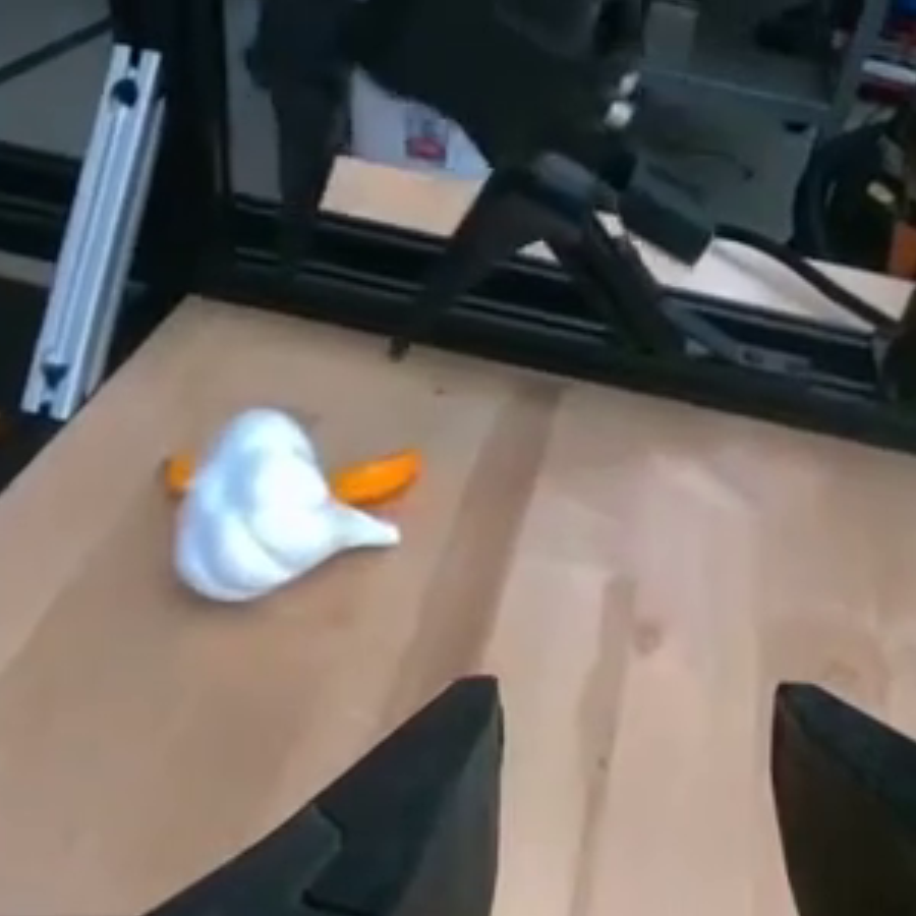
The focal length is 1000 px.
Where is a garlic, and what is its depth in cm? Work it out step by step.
Pixel: (261, 517)
Opposite edges: (200, 593), (322, 474)
Apparent size = √((322 − 200)² + (593 − 474)²) = 170 px
True size ≈ 5.4 cm
Distance = focal length × true size / apparent size = 1000 × 5.4 / 170 = 31.8 cm
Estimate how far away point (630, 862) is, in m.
0.28
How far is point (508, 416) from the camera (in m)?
0.44
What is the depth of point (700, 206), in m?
0.31
